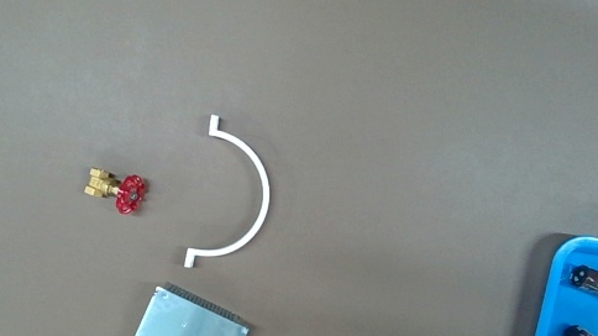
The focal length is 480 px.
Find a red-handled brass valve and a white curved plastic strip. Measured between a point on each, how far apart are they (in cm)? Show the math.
Red-handled brass valve: at (130, 190), depth: about 59.8 cm
White curved plastic strip: at (193, 252), depth: about 62.0 cm
Offset in the image plane: about 11.0 cm
Depth offset = 62.0 - 59.8 = 2.2 cm
Distance = sqrt(offset in the image plane^2 + depth offset^2) = sqrt(11.0^2 + 2.2^2) = 11.2 cm
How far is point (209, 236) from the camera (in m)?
0.639
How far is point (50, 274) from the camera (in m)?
0.658
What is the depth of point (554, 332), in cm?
62.6
